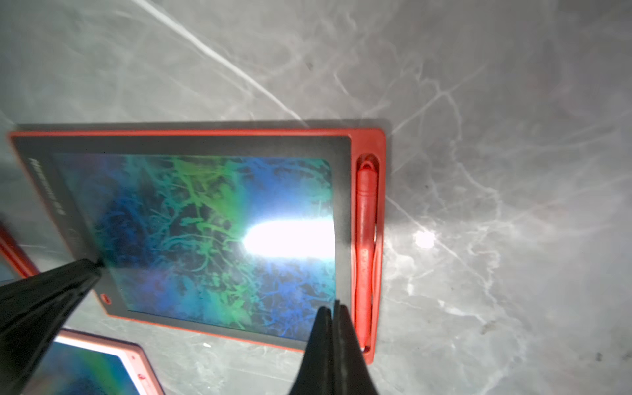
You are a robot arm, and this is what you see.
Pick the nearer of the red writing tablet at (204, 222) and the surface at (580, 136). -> the surface at (580, 136)
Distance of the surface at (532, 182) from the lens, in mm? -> 94 millimetres
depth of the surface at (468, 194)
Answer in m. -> 0.101 metres
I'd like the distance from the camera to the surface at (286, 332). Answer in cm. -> 15.5 centimetres
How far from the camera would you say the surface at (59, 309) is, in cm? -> 14.4 centimetres
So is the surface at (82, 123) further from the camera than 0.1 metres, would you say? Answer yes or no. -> yes
